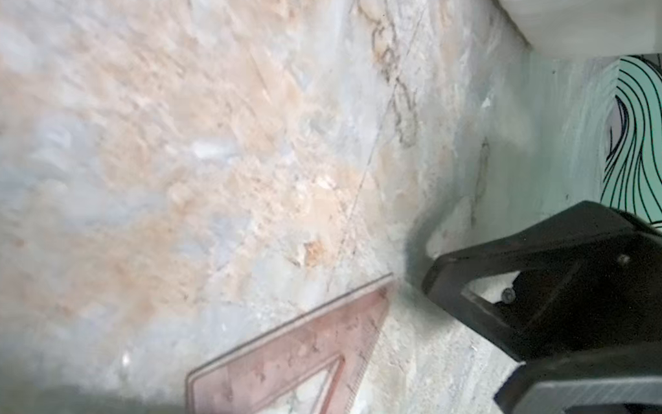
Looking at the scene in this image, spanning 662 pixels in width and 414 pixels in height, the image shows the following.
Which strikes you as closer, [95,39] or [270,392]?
[95,39]

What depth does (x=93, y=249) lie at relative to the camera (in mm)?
64

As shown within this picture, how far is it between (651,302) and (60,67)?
20.5 cm

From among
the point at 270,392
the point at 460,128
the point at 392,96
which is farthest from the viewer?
the point at 460,128

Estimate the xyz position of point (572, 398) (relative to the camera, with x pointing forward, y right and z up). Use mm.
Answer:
(134, 68, -52)

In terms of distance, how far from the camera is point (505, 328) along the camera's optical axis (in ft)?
0.636

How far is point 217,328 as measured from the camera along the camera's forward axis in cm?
8.7

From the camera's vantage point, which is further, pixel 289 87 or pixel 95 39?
pixel 289 87

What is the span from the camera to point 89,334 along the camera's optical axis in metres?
0.064

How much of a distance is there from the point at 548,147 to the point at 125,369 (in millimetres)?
332

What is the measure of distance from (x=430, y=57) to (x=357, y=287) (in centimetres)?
8.2

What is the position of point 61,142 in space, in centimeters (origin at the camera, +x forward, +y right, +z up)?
(5.9, -3.9, 0.9)

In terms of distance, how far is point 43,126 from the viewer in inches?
2.24

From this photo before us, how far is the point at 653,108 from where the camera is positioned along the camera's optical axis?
699mm

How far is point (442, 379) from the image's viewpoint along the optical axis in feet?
0.667

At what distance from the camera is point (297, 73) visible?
0.104 metres

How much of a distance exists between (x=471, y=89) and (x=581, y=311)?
0.100 metres

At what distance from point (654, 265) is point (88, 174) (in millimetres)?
198

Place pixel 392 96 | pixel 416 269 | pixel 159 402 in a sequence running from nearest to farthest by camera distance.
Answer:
pixel 159 402 → pixel 392 96 → pixel 416 269

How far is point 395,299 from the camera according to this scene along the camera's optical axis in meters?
0.157

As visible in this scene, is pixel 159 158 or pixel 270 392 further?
pixel 270 392

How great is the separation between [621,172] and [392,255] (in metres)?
0.684

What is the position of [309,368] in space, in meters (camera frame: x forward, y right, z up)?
(0.114, -0.006, -0.041)
